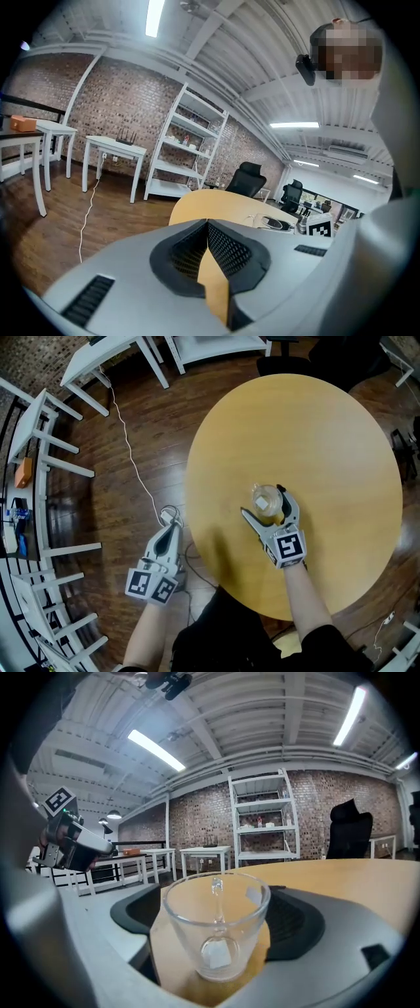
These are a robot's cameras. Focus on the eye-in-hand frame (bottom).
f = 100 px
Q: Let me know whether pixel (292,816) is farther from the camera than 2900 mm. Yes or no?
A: No
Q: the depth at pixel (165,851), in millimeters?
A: 1996 mm or so.
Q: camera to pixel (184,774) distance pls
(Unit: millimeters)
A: Roughly 2301 mm from the viewpoint.
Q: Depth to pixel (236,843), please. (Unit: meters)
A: It's about 1.566 m away.
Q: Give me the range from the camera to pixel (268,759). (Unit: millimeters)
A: It's roughly 1690 mm from the lens.
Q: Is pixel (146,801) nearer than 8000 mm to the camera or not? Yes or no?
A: Yes
